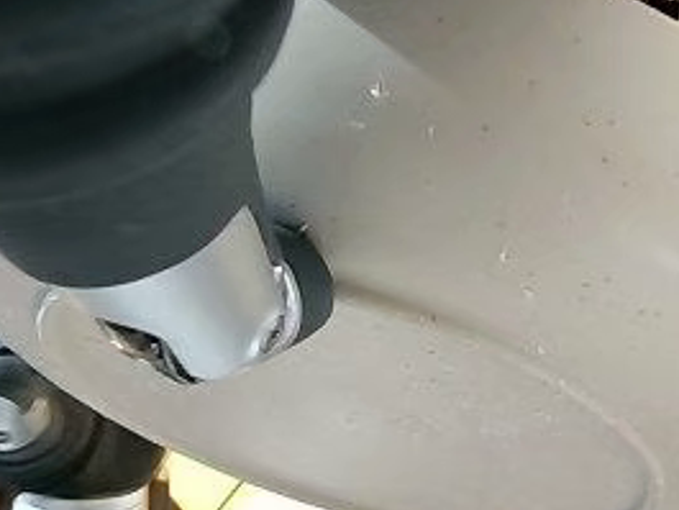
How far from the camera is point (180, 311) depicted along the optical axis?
0.092 metres

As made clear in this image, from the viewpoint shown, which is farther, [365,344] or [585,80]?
[365,344]

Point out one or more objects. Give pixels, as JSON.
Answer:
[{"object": "plate", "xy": [590, 308]}]

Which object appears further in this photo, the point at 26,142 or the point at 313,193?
the point at 313,193

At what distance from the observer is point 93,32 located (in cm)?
5.7

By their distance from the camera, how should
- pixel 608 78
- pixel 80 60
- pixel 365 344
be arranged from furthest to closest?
pixel 365 344 > pixel 608 78 > pixel 80 60

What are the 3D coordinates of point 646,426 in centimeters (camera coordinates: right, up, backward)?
(5.3, -2.9, -13.4)

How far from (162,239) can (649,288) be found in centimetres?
7.1

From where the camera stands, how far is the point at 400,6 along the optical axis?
104 millimetres

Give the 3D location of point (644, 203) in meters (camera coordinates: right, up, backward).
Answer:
(0.042, 0.007, -0.108)

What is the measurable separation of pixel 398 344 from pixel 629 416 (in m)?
0.041

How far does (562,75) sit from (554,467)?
92mm

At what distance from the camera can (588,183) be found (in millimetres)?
108

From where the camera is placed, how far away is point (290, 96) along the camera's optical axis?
11.1cm

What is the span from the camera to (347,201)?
11.6 cm

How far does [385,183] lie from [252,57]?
0.048 m

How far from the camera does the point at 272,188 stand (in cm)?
11.9

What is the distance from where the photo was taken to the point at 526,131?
0.107 meters
